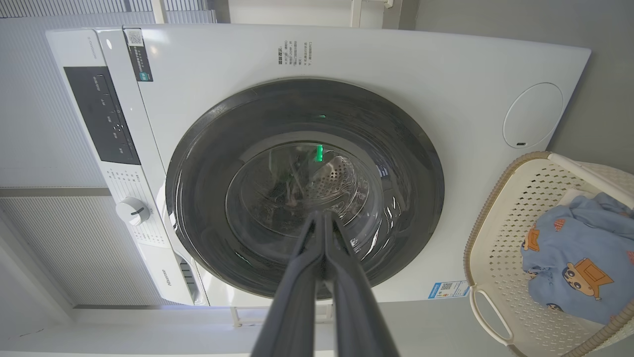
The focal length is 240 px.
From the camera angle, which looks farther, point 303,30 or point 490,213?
point 490,213

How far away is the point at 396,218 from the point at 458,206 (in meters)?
0.130

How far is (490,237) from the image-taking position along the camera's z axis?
447 millimetres

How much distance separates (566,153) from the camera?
15.75 inches

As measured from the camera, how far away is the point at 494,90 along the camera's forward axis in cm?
35.7

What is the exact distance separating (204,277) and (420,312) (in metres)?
0.772

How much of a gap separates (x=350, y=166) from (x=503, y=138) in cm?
25.6

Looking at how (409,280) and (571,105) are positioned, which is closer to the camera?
(571,105)

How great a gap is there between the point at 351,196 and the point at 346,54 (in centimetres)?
26.4

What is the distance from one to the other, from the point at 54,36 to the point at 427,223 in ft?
1.975

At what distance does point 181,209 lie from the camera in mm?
389

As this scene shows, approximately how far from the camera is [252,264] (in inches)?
19.44

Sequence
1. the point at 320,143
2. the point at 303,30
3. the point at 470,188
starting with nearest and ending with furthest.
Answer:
the point at 303,30, the point at 320,143, the point at 470,188

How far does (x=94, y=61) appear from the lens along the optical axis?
30.7 centimetres

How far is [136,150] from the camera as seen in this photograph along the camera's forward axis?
1.215 feet

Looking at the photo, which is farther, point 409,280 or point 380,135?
point 409,280

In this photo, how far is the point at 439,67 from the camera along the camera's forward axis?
33.6 centimetres

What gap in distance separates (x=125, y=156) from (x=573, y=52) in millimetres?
687

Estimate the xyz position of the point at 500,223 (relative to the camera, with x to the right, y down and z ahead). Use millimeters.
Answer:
(329, 86, 432)

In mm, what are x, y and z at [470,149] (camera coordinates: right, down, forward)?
(256, -43, 404)

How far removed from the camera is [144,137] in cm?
36.0

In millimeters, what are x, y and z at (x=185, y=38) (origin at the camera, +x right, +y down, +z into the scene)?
(-160, -168, 299)

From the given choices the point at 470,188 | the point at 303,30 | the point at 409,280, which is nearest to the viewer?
the point at 303,30
